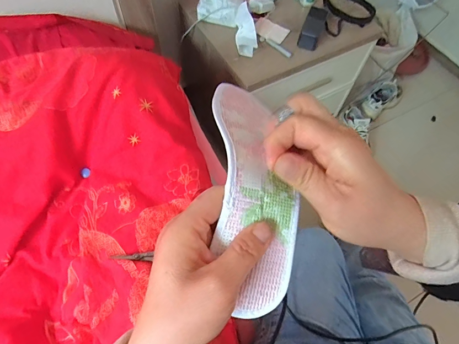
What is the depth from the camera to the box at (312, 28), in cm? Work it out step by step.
Edges: (321, 8), (304, 49)
True span parallel to the image plane ≈ 12.7 cm
Span in pixels = sqrt((321 - 304)^2 + (49 - 8)^2) = 44 px
Focal length ≈ 320 px
Depth = focal length * true span / span in pixels = 320 * 12.7 / 44 = 92.4 cm
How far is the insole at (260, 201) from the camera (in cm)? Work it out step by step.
Edges: (250, 92), (248, 319)
True span parallel to the image plane ≈ 19.4 cm
Span in pixels = sqrt((250 - 248)^2 + (319 - 92)^2) = 227 px
Depth = focal length * true span / span in pixels = 320 * 19.4 / 227 = 27.3 cm
